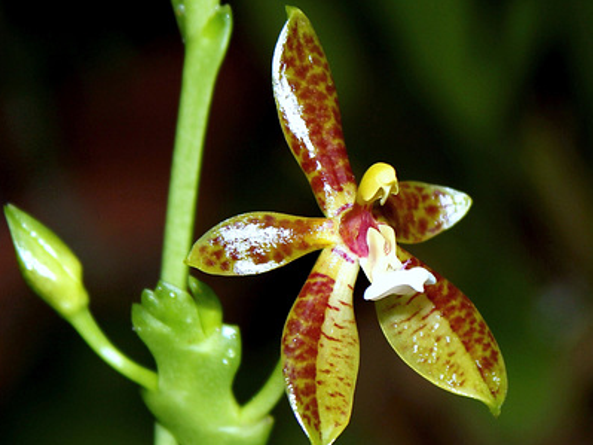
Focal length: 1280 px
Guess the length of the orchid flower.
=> 1.9 inches
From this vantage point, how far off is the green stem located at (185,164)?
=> 5.4 inches
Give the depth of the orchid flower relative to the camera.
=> 5.5 inches
